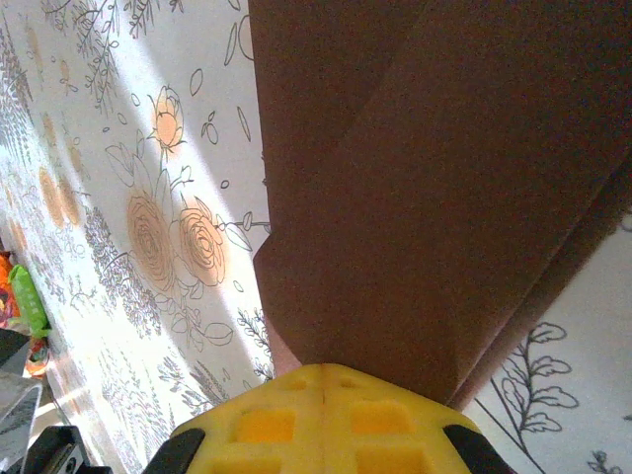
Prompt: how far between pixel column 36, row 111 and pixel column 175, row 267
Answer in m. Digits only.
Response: 0.158

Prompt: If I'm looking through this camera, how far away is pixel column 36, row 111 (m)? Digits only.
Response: 0.218

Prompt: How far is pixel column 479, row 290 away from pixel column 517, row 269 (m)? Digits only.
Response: 0.007

